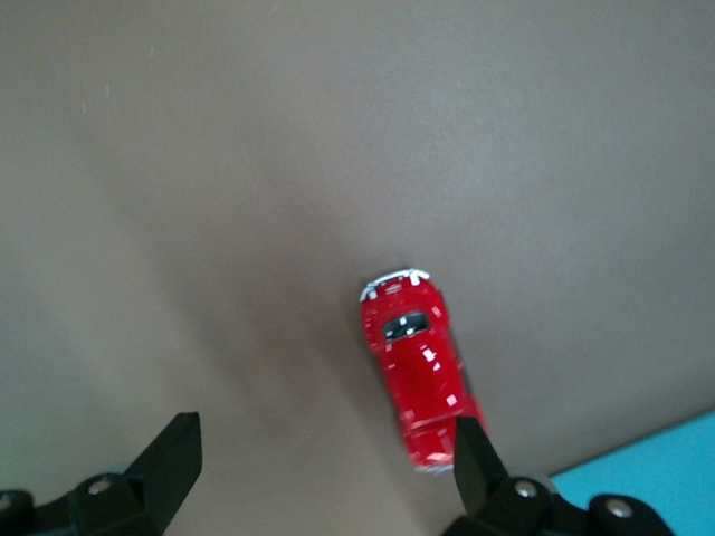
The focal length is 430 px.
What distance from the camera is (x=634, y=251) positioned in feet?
0.761

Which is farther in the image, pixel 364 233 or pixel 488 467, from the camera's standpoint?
pixel 364 233

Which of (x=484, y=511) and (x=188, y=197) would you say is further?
(x=188, y=197)

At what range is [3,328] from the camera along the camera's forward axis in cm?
26.2

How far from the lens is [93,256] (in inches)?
9.93

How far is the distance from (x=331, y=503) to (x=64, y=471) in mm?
172

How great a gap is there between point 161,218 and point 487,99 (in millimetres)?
191

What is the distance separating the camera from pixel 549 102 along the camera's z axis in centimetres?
22.4

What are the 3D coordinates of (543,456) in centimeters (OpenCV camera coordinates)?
(10.7, 10.9, 25.0)

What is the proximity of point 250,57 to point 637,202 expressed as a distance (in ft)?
0.724

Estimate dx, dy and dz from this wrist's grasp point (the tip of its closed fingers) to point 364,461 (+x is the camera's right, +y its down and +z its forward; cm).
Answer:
(1.3, 5.6, 9.5)

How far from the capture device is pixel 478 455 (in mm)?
121

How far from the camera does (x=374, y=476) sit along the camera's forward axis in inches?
10.22

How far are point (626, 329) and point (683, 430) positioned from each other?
6.8cm

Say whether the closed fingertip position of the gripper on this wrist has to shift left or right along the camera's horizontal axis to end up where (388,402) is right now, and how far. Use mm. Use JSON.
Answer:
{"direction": "right", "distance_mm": 27}

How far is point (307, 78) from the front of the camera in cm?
23.0

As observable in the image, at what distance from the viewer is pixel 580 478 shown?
0.249m

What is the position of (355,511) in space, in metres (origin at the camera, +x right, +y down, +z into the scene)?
(-0.003, 0.149, 0.264)

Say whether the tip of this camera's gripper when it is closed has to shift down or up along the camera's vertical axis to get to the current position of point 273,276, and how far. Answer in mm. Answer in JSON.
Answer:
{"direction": "up", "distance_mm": 56}

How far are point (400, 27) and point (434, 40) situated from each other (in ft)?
0.062

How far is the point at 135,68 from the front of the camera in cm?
23.6

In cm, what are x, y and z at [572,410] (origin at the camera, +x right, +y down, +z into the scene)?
(12.2, 8.1, 24.6)

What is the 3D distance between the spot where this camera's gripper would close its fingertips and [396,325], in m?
0.071

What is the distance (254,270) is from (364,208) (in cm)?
7.2

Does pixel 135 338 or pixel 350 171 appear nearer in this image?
pixel 350 171
